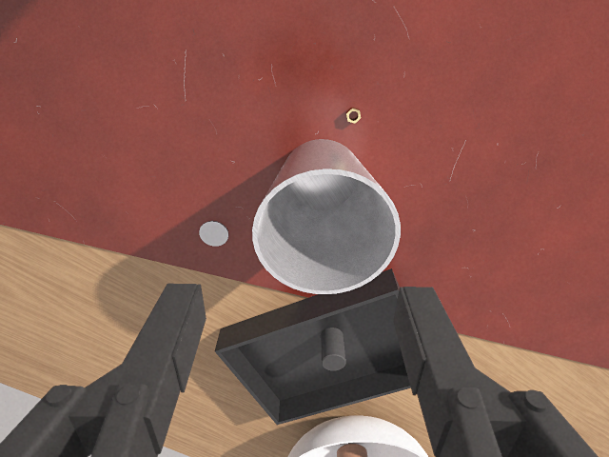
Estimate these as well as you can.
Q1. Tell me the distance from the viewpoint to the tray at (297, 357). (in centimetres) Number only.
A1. 41.3

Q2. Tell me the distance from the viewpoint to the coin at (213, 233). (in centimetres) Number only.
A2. 33.3

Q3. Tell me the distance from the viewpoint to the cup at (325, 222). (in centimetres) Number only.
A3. 30.6

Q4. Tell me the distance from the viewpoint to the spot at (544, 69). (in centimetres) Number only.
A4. 26.6

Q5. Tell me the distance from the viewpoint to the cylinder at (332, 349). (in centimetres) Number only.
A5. 36.4

